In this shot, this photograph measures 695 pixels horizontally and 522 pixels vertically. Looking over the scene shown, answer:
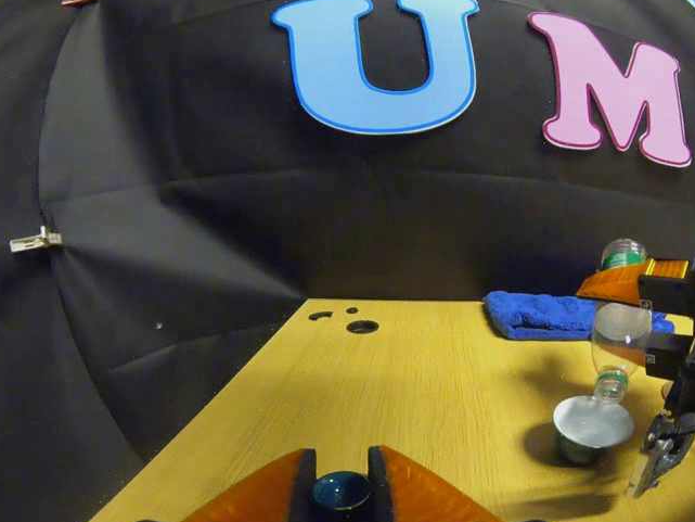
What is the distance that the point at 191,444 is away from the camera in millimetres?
284

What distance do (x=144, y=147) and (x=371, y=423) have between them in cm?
66.5

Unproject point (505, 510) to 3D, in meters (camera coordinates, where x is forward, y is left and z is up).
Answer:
(0.181, -0.130, -0.219)

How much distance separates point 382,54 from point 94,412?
2.826ft

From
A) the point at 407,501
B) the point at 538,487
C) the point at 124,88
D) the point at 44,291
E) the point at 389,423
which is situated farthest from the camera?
the point at 124,88

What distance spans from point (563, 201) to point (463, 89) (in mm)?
274

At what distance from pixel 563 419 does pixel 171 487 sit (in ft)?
1.203

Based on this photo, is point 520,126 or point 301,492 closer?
point 301,492

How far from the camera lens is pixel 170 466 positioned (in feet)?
0.804

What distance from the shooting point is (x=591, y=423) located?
8.57 inches

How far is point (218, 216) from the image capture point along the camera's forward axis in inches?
24.60

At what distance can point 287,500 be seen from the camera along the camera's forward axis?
0.079 metres

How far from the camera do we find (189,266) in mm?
631

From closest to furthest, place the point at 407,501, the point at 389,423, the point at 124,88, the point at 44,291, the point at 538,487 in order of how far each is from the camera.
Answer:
the point at 407,501, the point at 538,487, the point at 389,423, the point at 44,291, the point at 124,88

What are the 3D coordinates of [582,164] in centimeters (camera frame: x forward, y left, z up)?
(47.5, -40.8, 20.1)

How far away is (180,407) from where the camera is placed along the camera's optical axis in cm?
61.9

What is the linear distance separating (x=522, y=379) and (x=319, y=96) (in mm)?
558

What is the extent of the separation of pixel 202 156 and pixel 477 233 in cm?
52.4

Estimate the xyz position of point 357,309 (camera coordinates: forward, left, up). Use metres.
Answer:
(0.666, -0.020, -0.108)

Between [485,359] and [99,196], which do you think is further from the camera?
[99,196]

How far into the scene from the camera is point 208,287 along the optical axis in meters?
0.654

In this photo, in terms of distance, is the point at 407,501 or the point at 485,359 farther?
the point at 485,359

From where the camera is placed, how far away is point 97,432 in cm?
43.6
